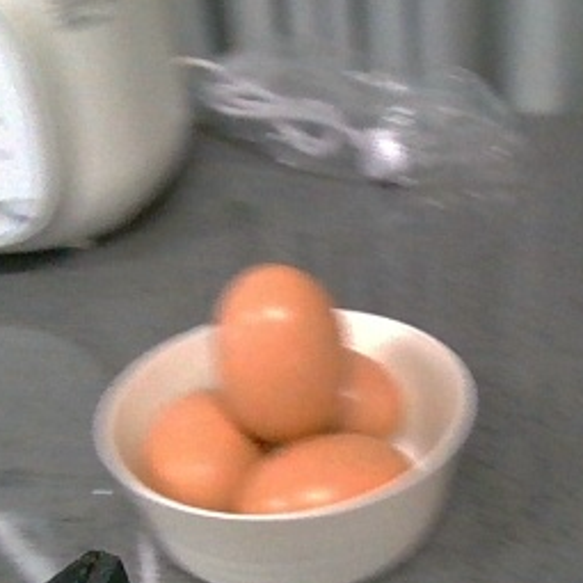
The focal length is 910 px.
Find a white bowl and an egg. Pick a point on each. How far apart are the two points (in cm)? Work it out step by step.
White bowl: pixel (312, 554), depth ≈ 26.9 cm
Egg: pixel (312, 474), depth ≈ 27.5 cm
Gap across the image ≈ 2.3 cm
Depth gap = 27.5 - 26.9 = 0.6 cm
Distance = sqrt(gap across the image^2 + depth gap^2) = sqrt(2.3^2 + 0.6^2) = 2.4 cm
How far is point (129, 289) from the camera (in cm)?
48.2
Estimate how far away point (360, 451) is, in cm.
28.6
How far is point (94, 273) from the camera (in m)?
0.500
